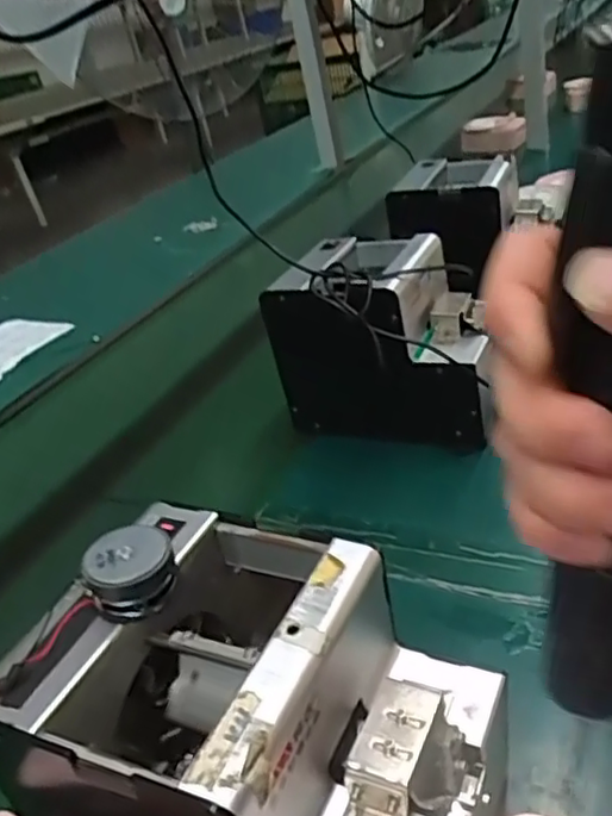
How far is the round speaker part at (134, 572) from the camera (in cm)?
30.2
